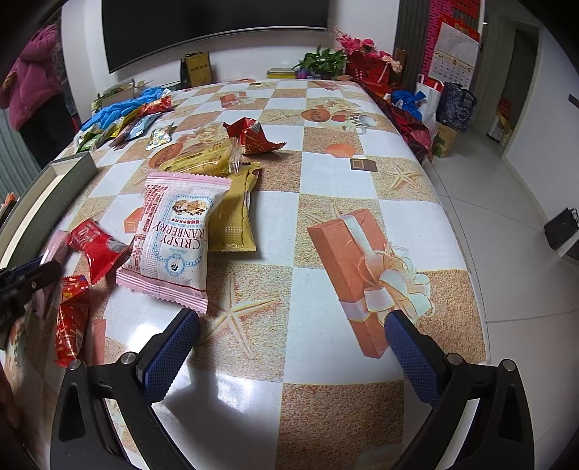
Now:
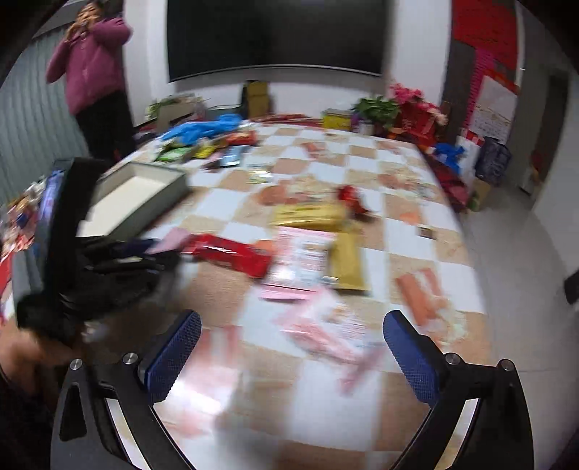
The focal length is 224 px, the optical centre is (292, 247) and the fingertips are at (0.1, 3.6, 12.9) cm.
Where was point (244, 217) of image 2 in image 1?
[132, 186]
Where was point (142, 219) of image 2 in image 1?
[48, 217]
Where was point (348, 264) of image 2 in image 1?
[233, 215]
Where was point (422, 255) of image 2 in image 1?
[355, 192]
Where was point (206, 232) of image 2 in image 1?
[93, 214]
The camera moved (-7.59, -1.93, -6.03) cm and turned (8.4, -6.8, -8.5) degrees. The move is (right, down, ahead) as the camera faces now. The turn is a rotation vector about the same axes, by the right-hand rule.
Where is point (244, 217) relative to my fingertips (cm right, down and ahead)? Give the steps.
Same point in image 1: (132, 186)
Lens distortion: too large to triangulate
Estimated depth ~ 26.8 cm
Right of the camera = (x - centre x) * depth / focal length = (244 - 292) * 26.8 / 224 = -5.7 cm
Down from the camera = (y - centre y) * depth / focal length = (217 - 247) * 26.8 / 224 = -3.6 cm
Offset = (right, down, depth) - fingertips = (-5.7, -3.6, 26.8) - (0.1, 3.6, 12.9) = (-5.8, -7.2, 13.9) cm
Between the fingers? no
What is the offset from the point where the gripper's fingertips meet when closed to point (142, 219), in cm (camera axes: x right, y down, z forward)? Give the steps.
Same point in image 1: (48, 217)
Lens distortion: too large to triangulate
Estimated depth ~ 24.1 cm
Right of the camera ~ -19.4 cm
Down from the camera ~ -3.5 cm
Offset = (right, down, depth) - fingertips = (-19.4, -3.5, 24.1) - (0.1, 3.6, 12.9) = (-19.5, -7.1, 11.2) cm
Between the fingers? no
